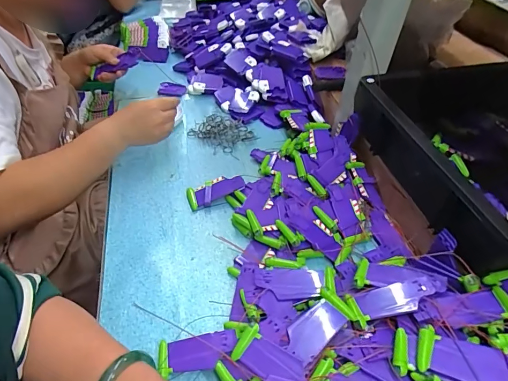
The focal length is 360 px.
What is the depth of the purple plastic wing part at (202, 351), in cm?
38.6
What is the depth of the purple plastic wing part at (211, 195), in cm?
56.2
